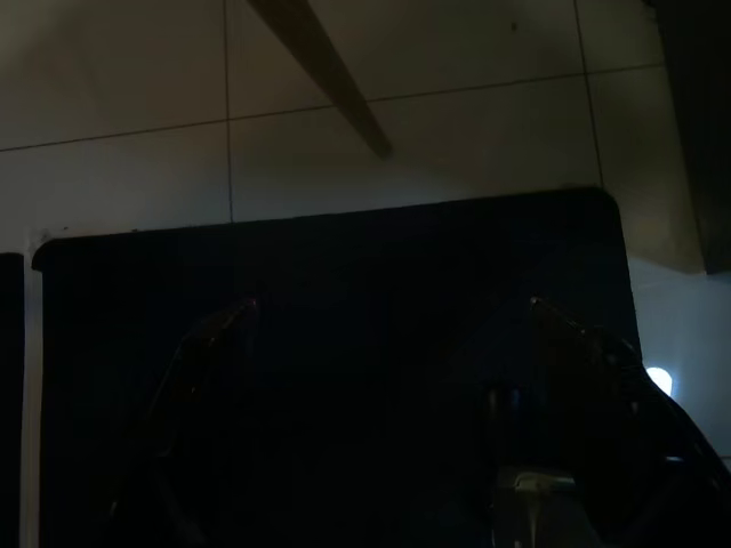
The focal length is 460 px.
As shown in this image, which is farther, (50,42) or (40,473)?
(50,42)

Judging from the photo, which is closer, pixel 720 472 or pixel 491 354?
pixel 720 472

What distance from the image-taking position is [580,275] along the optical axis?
654 mm

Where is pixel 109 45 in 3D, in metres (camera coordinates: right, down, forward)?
(-0.492, -0.443, 0.871)

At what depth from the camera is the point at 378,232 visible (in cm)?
71.4

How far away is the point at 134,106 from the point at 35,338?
0.447 m

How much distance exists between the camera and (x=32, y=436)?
0.740 metres

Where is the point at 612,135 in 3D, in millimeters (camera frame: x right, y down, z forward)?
(376, -212, 685)

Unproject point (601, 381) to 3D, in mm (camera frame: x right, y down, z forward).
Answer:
(42, 19, 80)

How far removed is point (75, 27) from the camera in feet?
2.915

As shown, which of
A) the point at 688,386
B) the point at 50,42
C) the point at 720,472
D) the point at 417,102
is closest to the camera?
the point at 720,472

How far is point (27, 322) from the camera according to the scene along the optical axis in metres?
0.776

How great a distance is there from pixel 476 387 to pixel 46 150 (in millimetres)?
881

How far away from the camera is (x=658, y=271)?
63.9 cm

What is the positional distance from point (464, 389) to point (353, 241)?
277 mm

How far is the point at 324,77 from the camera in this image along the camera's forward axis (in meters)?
0.497

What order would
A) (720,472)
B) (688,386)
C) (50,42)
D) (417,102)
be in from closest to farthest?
1. (720,472)
2. (688,386)
3. (417,102)
4. (50,42)

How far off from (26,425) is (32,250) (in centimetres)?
30.0

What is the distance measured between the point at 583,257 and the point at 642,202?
120 millimetres

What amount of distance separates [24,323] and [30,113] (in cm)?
41.2

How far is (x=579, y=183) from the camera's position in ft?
2.227

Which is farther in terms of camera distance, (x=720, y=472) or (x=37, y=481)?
(x=37, y=481)

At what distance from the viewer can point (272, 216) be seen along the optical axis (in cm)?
75.3
